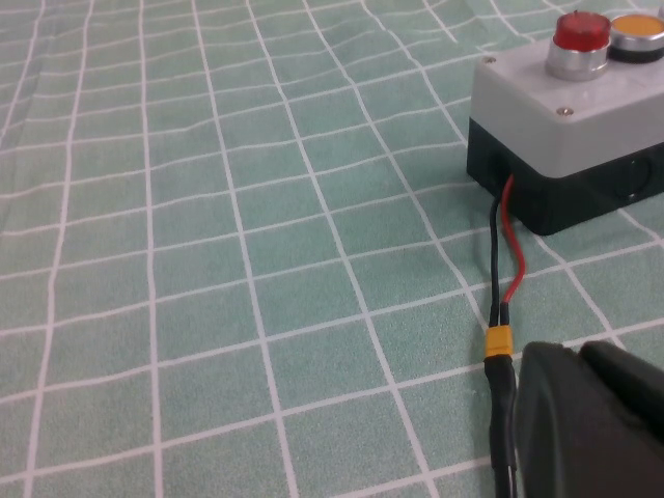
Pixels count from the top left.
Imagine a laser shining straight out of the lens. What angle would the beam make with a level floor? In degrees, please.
42°.
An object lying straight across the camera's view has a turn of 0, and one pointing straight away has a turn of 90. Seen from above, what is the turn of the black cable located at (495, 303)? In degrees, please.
79°.
